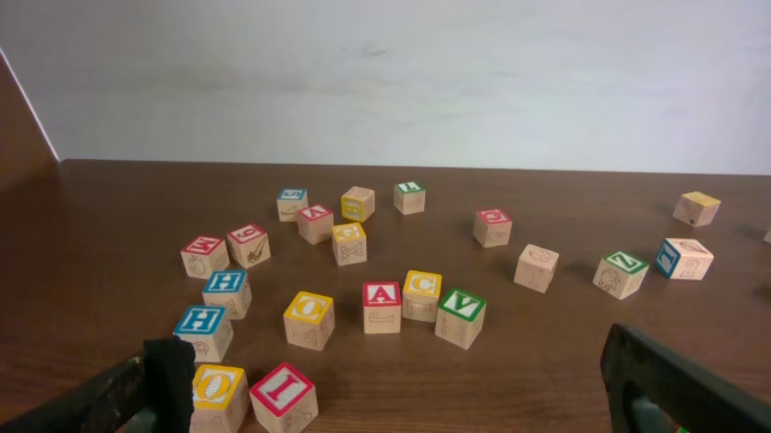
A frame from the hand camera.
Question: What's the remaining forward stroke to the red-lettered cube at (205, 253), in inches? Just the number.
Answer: 9.5

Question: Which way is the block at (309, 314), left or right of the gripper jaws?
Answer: left

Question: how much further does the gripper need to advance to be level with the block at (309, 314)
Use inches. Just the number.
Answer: 6.5

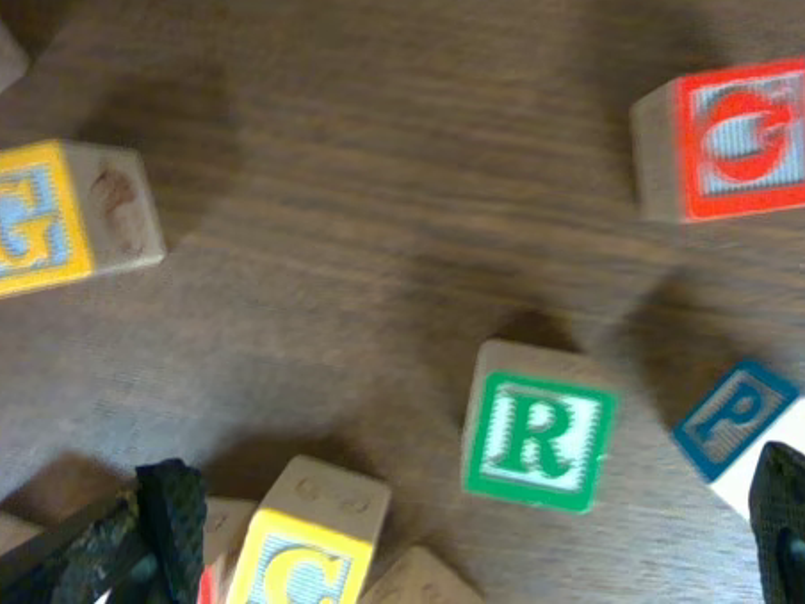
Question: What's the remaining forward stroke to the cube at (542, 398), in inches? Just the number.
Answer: 1.4

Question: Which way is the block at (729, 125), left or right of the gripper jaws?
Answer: right

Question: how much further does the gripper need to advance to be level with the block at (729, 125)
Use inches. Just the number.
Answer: 2.0

